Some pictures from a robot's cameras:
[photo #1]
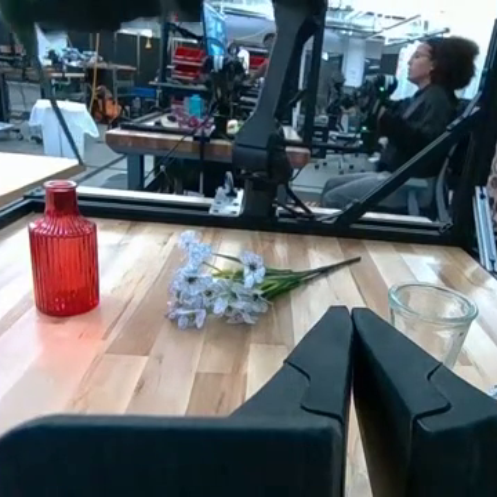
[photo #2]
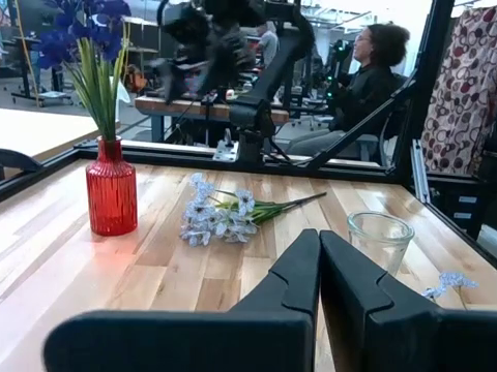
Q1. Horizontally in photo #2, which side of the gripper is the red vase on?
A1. left

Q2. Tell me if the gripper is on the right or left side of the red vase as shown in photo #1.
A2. right

